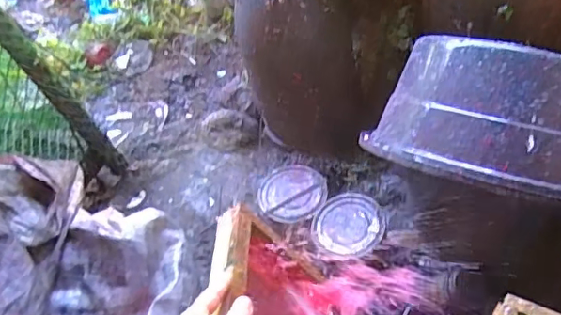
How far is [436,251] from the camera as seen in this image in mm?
1204

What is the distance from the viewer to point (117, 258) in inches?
49.95

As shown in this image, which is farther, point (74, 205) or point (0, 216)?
point (74, 205)

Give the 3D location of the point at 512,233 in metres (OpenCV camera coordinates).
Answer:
(0.472, 0.154, 1.088)

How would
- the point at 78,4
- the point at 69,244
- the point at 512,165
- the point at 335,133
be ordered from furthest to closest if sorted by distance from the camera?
the point at 78,4
the point at 335,133
the point at 69,244
the point at 512,165

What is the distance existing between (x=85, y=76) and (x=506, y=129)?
5.589ft

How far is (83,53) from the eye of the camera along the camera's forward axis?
2.23 m

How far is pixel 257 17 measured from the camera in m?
1.44

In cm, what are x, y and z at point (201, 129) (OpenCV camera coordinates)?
(-26.7, -9.8, 187.5)

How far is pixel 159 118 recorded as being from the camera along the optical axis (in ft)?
6.45

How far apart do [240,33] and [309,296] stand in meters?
0.94

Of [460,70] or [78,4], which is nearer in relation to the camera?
[460,70]

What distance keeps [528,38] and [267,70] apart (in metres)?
0.68

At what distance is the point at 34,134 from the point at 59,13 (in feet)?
3.91

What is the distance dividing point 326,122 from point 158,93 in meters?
0.77

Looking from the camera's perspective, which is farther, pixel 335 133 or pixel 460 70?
pixel 335 133

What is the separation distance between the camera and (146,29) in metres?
2.25

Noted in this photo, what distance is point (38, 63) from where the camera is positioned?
134.8cm

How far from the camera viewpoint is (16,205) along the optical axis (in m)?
1.26

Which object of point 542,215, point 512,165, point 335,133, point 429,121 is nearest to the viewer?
point 512,165

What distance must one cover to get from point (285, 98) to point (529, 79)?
782 millimetres

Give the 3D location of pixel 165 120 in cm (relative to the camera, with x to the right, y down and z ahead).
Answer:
(-40.2, -13.2, 194.6)

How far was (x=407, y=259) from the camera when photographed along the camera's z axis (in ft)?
4.06
